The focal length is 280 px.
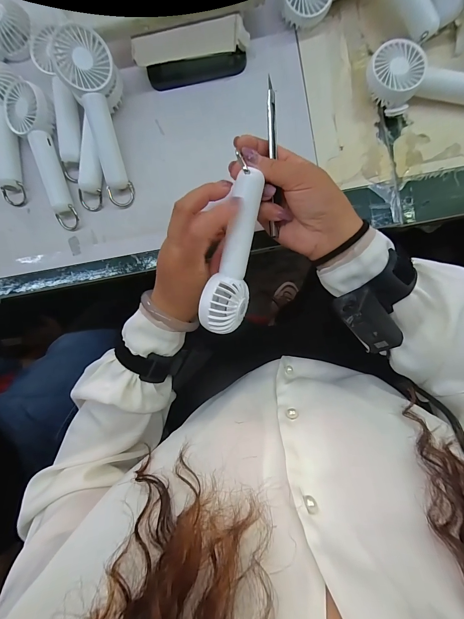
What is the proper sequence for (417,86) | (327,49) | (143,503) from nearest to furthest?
(143,503)
(417,86)
(327,49)

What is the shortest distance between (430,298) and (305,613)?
9.47 inches

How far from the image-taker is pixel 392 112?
309 mm

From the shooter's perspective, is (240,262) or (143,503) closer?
(143,503)

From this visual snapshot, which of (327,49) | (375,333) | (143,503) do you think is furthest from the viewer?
(327,49)

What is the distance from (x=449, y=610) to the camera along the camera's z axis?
127 mm

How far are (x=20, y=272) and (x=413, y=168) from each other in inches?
19.17

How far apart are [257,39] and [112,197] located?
0.827ft

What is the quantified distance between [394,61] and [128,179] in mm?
312

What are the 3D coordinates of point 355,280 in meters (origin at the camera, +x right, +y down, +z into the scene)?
(0.112, -0.026, 0.257)

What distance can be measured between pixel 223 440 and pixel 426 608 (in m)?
0.135

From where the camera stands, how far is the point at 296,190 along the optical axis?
9.53 inches

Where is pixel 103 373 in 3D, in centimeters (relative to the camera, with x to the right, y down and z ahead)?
(-14.1, 7.0, 30.8)

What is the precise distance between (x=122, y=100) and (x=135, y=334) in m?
0.281

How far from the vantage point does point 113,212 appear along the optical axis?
348 millimetres

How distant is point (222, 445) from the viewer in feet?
0.704

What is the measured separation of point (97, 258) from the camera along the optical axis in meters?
0.353

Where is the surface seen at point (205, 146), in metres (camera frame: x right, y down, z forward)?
(-0.033, -0.203, 0.352)

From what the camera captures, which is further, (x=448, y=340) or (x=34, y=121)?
(x=34, y=121)

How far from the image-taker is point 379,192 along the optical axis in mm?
324

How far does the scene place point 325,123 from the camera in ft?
1.073

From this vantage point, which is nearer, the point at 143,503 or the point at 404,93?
the point at 143,503

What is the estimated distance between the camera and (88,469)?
27.6cm
